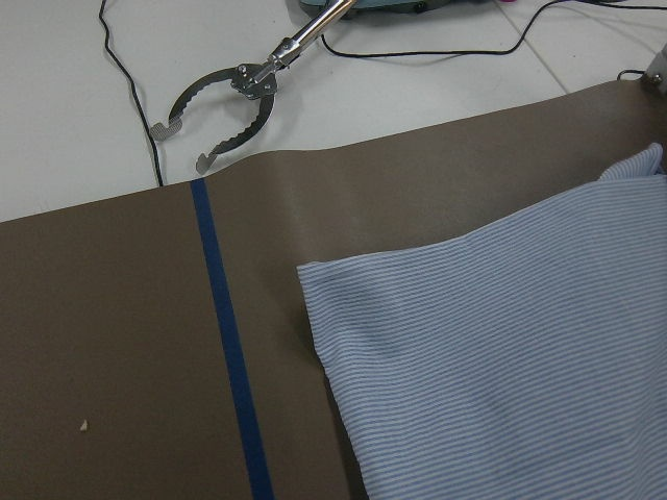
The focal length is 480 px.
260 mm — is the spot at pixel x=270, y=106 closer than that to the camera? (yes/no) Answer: no
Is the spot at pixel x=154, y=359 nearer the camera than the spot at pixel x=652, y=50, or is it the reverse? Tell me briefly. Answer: Should be the spot at pixel x=154, y=359.
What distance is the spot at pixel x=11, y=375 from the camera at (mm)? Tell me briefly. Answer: 270 mm from the camera.
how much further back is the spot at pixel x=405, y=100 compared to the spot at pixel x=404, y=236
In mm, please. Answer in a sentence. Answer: It's 213 mm deeper.
